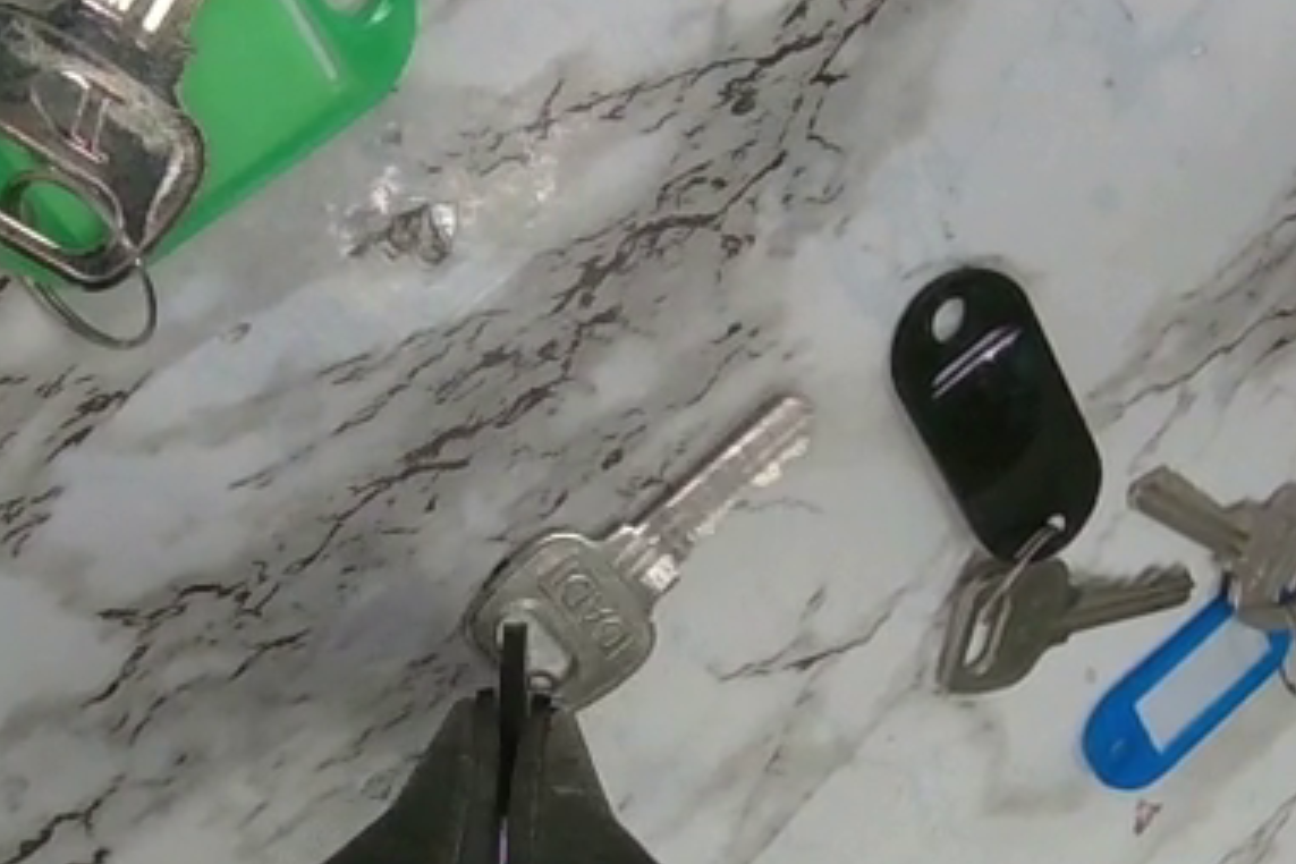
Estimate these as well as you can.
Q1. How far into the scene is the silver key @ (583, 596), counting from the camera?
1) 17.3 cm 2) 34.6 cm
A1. 1

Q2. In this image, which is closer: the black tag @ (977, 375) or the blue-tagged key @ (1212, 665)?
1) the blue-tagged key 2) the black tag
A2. 2

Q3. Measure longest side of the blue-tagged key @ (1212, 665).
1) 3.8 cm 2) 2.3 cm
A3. 1

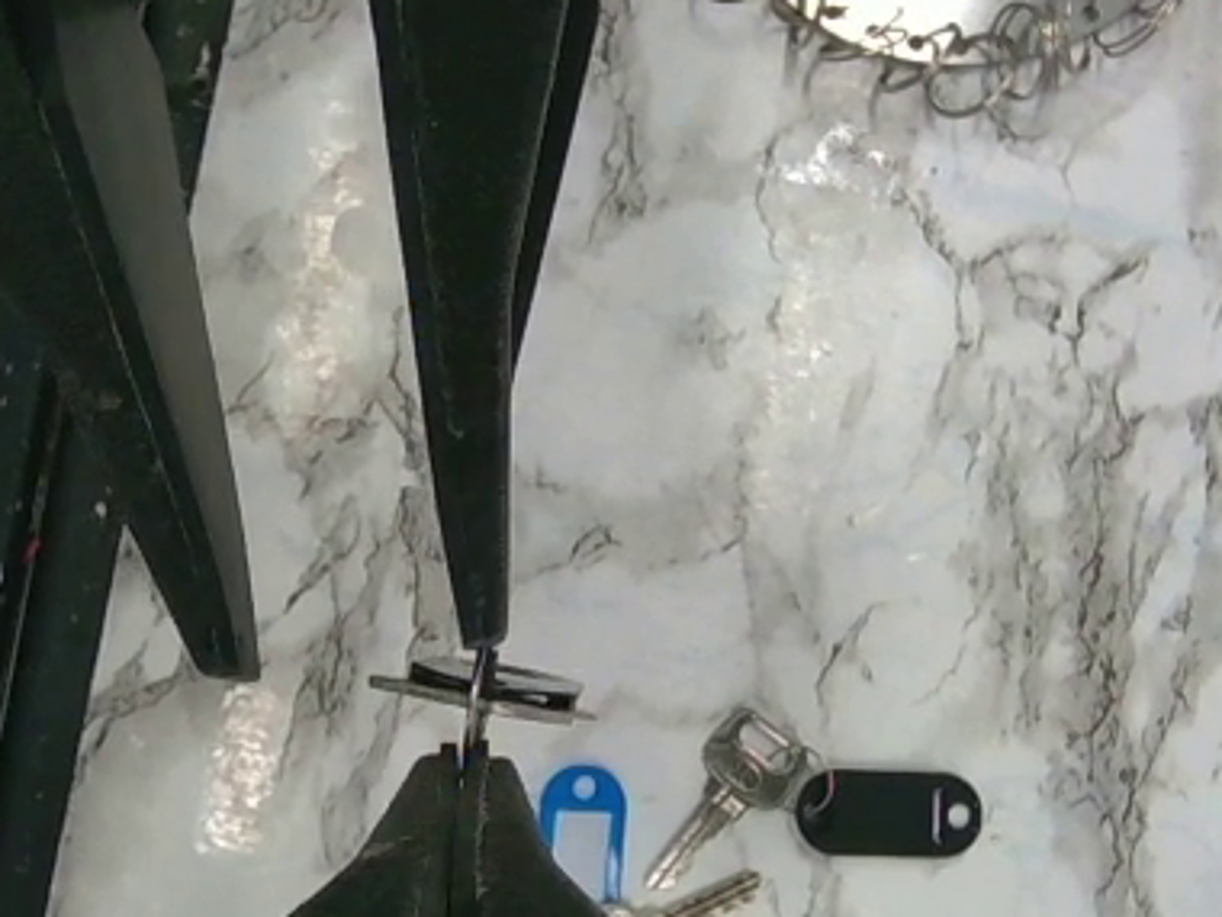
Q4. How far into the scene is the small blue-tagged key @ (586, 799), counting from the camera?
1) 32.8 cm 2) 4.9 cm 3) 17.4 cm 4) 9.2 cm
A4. 1

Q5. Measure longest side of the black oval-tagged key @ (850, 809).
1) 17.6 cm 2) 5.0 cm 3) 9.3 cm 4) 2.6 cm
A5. 2

